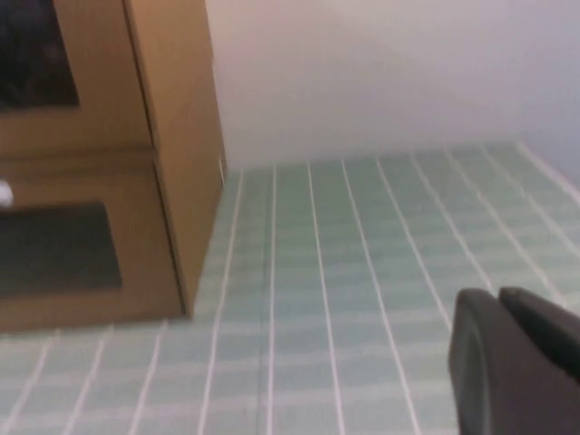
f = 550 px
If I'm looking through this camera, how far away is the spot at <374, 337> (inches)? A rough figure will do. around 17 in
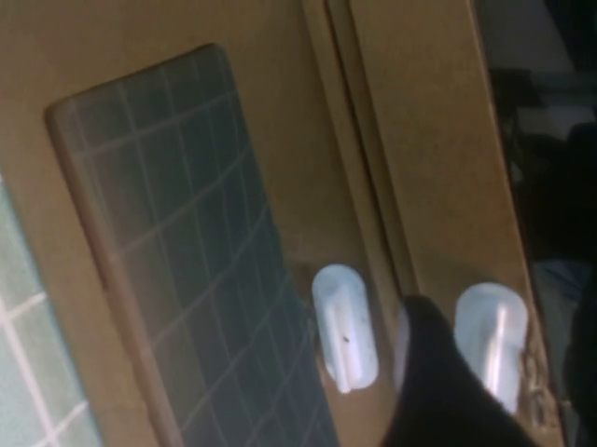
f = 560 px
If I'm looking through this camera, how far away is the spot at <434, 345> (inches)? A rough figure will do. around 3 in
